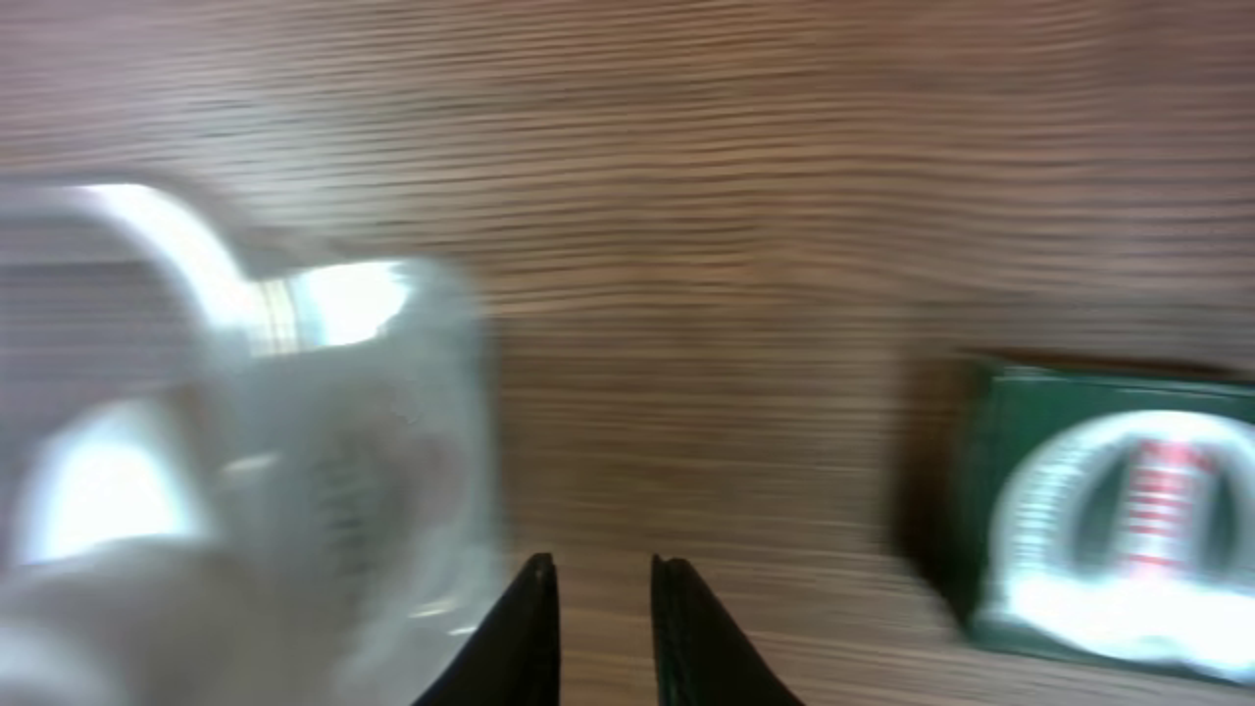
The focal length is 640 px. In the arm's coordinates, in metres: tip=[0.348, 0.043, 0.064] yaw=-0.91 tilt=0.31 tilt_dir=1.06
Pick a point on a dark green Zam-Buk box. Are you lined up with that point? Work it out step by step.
Dark green Zam-Buk box: pixel (1104, 561)
Where the gripper would land: (658, 443)
Offset right in the picture ≈ 0.096 m
Offset up in the picture ≈ -0.014 m
Picture right, in the arm's axes = (cos(yaw), sin(yaw)) = (cos(-0.91), sin(-0.91)) = (0.614, -0.790)
Picture up, in the arm's axes = (-sin(yaw), cos(yaw)) = (0.790, 0.614)
Move = offset right × picture right + offset up × picture up = 0.096 × (0.614, -0.790) + (-0.014) × (0.790, 0.614) = (0.048, -0.084) m
Goal = tip + move = (0.348, 0.043) + (0.048, -0.084) = (0.396, -0.041) m
Length of the move = √(0.048² + (-0.084)²) = 0.097 m
Lined up (within 0.02 m)? 0.097 ≥ 0.02, so no
